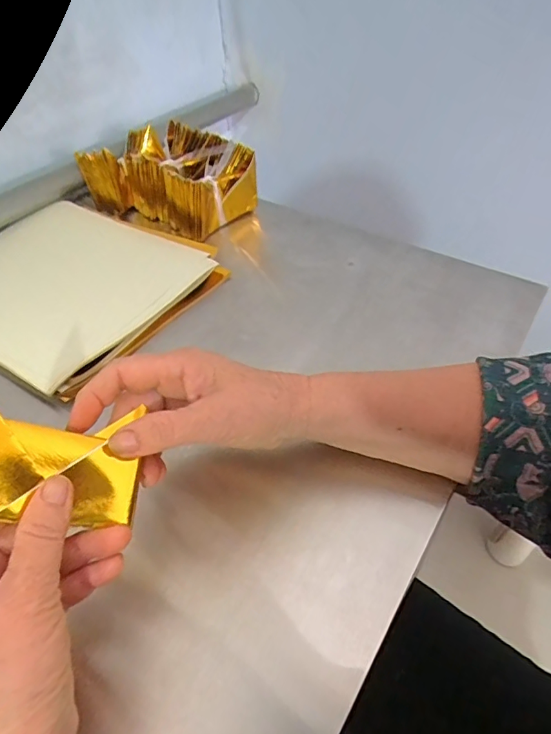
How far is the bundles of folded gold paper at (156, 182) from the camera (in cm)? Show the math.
Opposite edges: (76, 153), (254, 210)
Actual size: about 22.9 cm
Size in pixels = sqrt((254 - 76)^2 + (210 - 153)^2) = 187 px
Focal length: about 480 px
Depth = focal length * actual size / size in pixels = 480 * 22.9 / 187 = 58.8 cm
